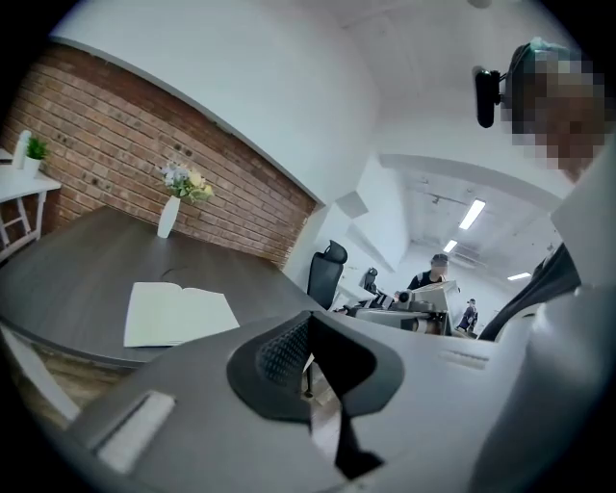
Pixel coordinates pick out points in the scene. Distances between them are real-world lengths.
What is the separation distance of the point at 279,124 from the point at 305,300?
3.535ft

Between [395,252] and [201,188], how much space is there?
167.64 inches

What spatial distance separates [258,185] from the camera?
947 millimetres

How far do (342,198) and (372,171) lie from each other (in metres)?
0.40

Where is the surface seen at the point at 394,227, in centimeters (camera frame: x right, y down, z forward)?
(182.1, -37.1, 287.2)

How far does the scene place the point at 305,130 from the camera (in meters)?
0.86

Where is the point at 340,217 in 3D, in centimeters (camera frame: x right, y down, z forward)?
(29.7, -27.2, 138.6)

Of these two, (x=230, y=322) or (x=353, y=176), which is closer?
(x=230, y=322)

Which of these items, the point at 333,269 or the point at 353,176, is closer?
the point at 353,176

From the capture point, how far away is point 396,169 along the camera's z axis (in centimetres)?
209.0

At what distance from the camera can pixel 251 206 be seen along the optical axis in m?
0.97

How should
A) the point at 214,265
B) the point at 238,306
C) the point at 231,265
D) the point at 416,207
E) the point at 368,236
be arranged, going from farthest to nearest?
the point at 416,207
the point at 368,236
the point at 231,265
the point at 214,265
the point at 238,306

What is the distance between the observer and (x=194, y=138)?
568 mm

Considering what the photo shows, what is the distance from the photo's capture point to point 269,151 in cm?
77.8

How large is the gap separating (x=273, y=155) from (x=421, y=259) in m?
5.94

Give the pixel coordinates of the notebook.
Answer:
(177, 313)

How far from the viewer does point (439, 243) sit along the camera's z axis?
4114 mm

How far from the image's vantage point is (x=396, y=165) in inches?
47.20
